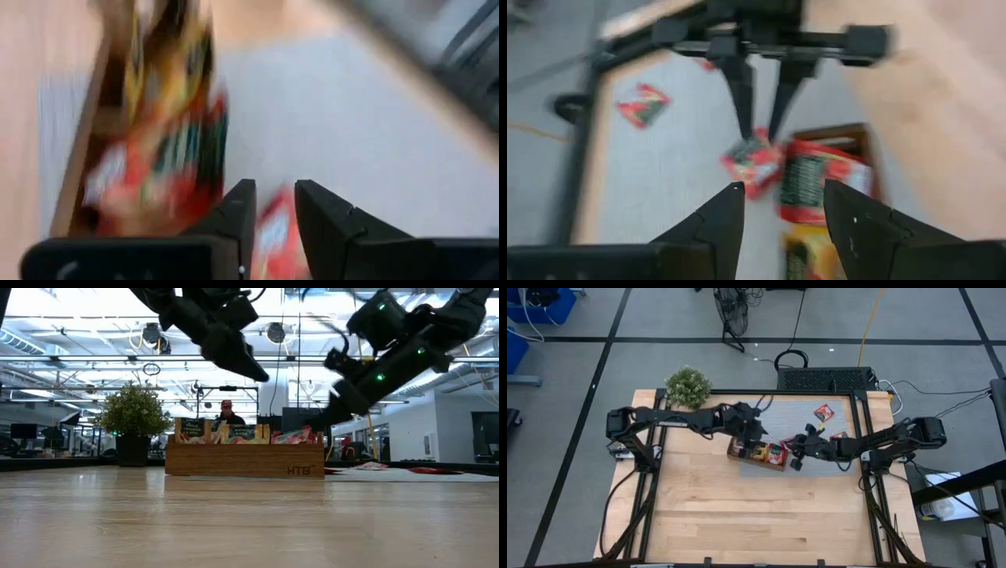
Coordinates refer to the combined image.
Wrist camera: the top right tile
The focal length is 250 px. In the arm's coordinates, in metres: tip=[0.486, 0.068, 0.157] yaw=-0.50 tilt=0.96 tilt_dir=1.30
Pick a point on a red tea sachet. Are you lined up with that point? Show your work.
Red tea sachet: pixel (753, 163)
Spot straight below the gripper: (813, 237)
Offset right in the picture ≈ -0.066 m
Offset up in the picture ≈ 0.097 m
Picture right, in the arm's axes = (cos(yaw), sin(yaw)) = (cos(-0.50), sin(-0.50)) = (0.878, -0.479)
Picture up, in the arm's axes = (-sin(yaw), cos(yaw)) = (0.479, 0.878)
Move = offset right * picture right + offset up * picture up = -0.066 * (0.878, -0.479) + 0.097 * (0.479, 0.878) = (-0.011, 0.117) m
Target = tip + move = (0.486, 0.068) + (-0.011, 0.117) = (0.475, 0.185) m
Length of the move = sqrt((-0.011)^2 + 0.117^2) = 0.118 m
Lined up (within 0.02 m)? 0.118 >= 0.02, so no
